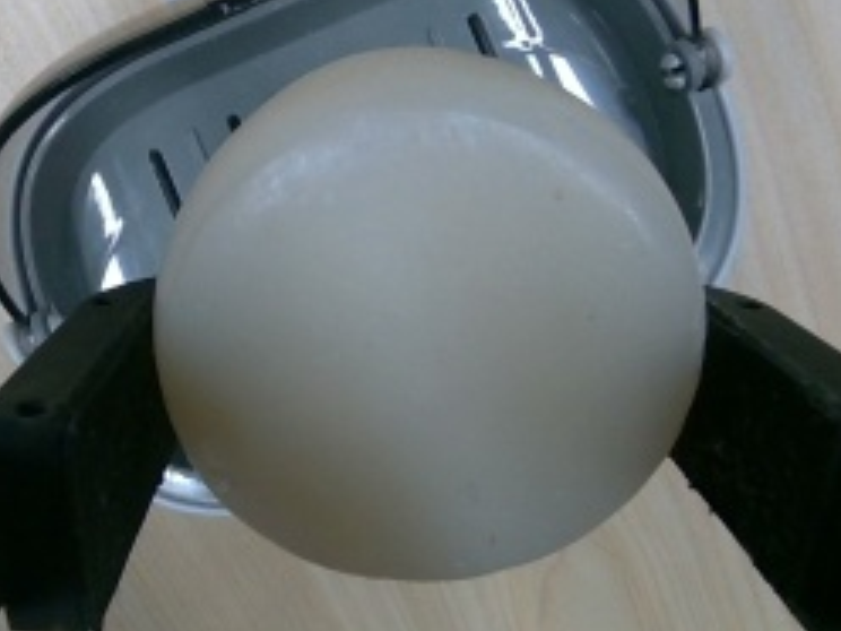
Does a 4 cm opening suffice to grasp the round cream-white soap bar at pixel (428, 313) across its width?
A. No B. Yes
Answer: A
